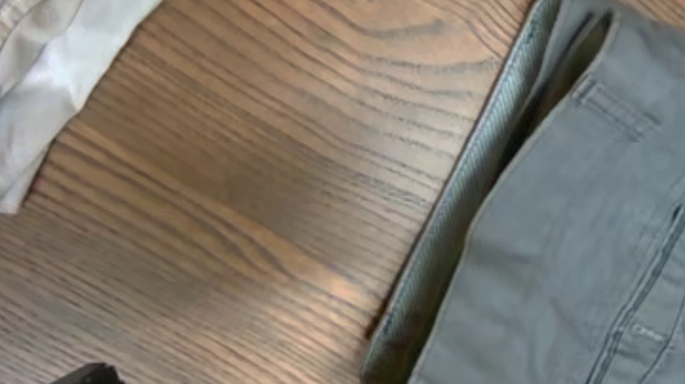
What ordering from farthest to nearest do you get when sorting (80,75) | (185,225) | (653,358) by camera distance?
(653,358) > (185,225) > (80,75)

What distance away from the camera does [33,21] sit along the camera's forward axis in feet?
0.783

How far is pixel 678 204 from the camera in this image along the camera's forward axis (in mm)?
297

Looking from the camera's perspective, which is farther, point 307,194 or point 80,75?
point 307,194

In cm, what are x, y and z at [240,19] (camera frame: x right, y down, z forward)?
(-4.2, -7.3, 26.9)

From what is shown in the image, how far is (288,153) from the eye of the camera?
0.278 m

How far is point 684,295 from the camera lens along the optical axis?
1.002 feet

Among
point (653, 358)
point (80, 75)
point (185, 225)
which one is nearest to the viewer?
point (80, 75)

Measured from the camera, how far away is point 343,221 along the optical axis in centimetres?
28.5

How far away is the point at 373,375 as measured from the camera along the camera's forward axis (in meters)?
0.295

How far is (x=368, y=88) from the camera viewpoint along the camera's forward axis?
278 mm

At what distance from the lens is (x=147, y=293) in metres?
0.281

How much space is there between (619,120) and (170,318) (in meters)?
0.229

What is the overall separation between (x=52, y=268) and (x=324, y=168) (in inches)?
4.75

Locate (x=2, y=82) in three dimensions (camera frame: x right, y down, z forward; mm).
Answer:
(-122, -40, 241)

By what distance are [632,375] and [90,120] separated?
0.943 ft

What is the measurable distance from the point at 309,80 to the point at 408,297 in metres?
0.110

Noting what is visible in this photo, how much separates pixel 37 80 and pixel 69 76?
1.1 cm

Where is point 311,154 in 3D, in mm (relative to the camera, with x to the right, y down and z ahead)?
(-13, -17, 279)

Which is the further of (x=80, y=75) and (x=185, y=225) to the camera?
(x=185, y=225)

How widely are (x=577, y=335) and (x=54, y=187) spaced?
251 millimetres

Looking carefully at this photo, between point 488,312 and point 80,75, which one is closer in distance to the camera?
point 80,75

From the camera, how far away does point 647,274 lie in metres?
0.302
